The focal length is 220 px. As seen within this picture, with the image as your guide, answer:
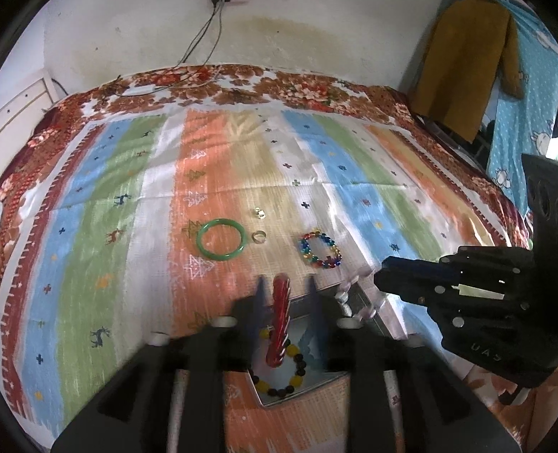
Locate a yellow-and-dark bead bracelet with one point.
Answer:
(282, 368)

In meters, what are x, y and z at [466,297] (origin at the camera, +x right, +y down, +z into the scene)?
(0.104, 0.040, 0.085)

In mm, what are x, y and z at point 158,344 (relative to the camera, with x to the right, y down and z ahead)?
(-43, 41, 61)

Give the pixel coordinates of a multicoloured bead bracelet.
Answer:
(320, 251)

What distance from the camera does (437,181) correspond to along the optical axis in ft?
1.969

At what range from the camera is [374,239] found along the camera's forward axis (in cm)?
36.8

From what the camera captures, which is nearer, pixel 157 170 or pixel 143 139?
pixel 157 170

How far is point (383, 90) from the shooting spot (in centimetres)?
95.0

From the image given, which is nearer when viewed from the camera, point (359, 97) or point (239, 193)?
point (239, 193)

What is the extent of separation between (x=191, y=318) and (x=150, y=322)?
2.05 inches

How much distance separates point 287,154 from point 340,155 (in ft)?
0.508

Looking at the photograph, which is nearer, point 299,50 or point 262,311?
point 262,311

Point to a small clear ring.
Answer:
(258,236)

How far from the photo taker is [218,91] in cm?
70.7

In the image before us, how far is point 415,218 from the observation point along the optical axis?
1.435 feet

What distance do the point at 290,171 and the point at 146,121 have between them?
1.557 ft

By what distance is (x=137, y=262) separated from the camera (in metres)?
0.256

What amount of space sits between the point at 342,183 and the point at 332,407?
41.3cm

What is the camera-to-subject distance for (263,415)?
0.164m

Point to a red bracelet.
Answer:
(281,321)

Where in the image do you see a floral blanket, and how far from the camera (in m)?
(303, 89), 0.829 m

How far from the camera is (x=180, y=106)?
600 mm

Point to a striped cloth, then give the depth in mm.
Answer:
(146, 214), 314 mm
